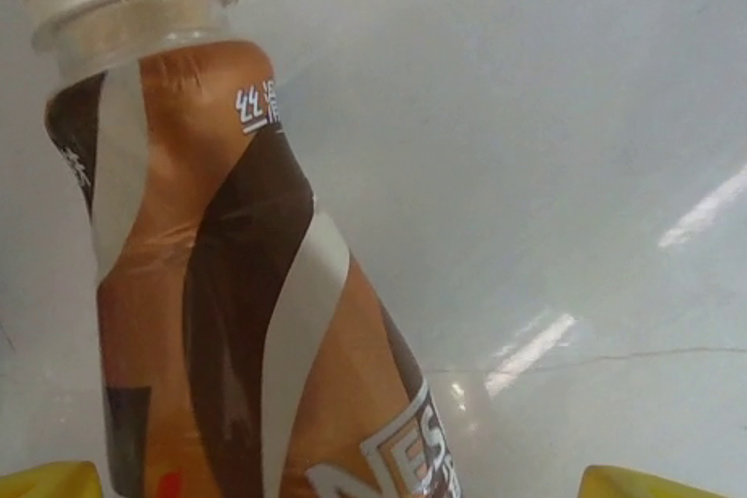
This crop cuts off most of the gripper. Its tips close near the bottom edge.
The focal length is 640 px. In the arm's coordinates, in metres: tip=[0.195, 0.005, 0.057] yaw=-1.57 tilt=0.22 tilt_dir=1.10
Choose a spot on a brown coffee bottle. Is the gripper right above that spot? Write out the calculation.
Brown coffee bottle: at (256, 366)
Going straight down, the gripper lands at: (340, 495)
Offset right in the image ≈ -0.008 m
Offset up in the image ≈ 0.027 m
Image right, in the arm's axes = (cos(yaw), sin(yaw)) = (cos(-1.57), sin(-1.57)) = (0.001, -1.000)
Image up, in the arm's axes = (-sin(yaw), cos(yaw)) = (1.000, 0.001)
Move = offset right × image right + offset up × image up = -0.008 × (0.001, -1.000) + 0.027 × (1.000, 0.001) = (0.027, 0.008) m
Target = tip + move = (0.195, 0.005) + (0.027, 0.008) = (0.222, 0.013) m
Length of the move = √(0.027² + 0.008²) = 0.028 m
Lined up (within 0.02 m)? 0.028 ≥ 0.02, so no
